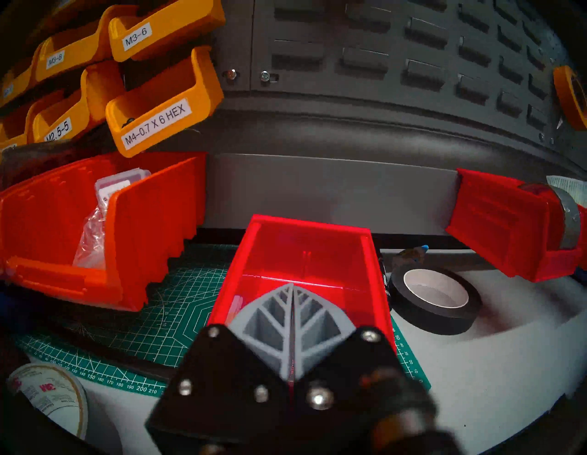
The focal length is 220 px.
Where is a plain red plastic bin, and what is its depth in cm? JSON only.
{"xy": [331, 259], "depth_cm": 21.2}
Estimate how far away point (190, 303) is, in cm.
24.1
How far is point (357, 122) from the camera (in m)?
0.243
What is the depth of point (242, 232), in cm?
35.5
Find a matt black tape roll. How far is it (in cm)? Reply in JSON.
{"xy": [447, 312], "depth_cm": 21.1}
